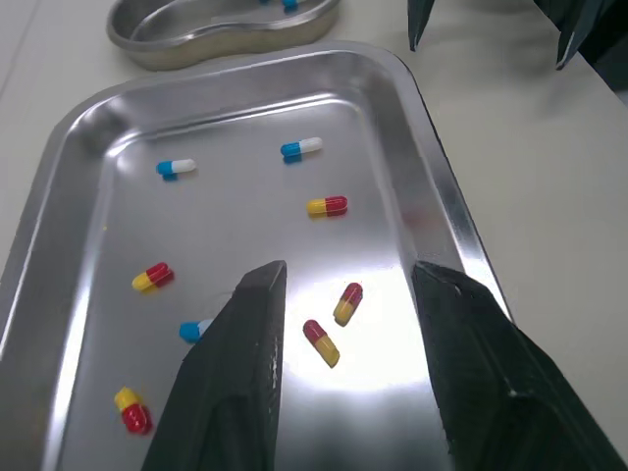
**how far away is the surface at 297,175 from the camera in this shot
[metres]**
0.217 m

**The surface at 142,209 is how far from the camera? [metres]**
0.219 m

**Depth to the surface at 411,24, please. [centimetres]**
21.4 cm

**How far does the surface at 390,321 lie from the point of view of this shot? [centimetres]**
16.8 cm

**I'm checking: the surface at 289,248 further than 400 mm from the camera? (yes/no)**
no

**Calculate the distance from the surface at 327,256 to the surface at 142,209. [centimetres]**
11.2 cm

